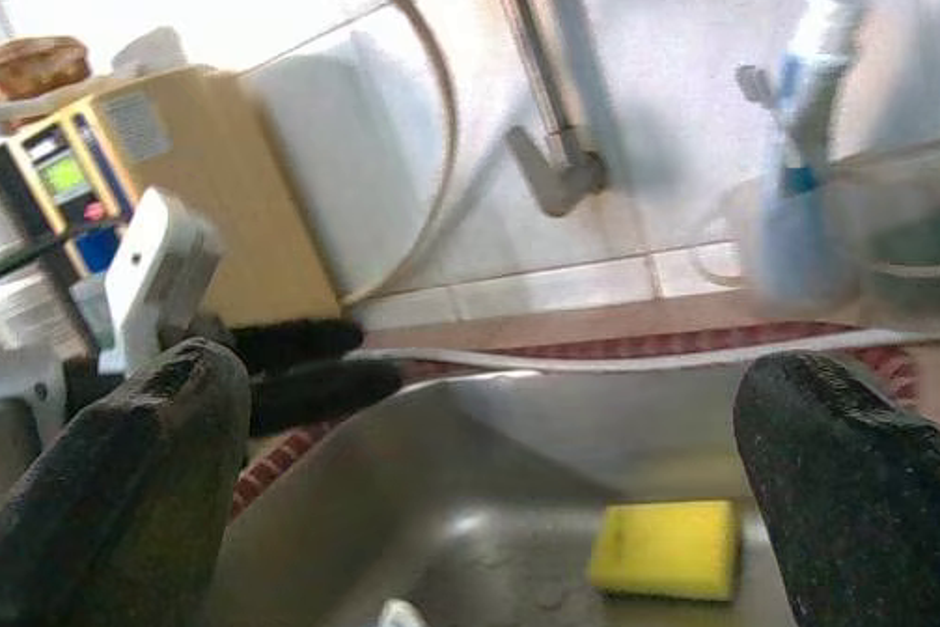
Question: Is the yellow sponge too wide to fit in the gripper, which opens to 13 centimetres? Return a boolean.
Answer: False

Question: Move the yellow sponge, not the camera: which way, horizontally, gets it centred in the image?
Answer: Left

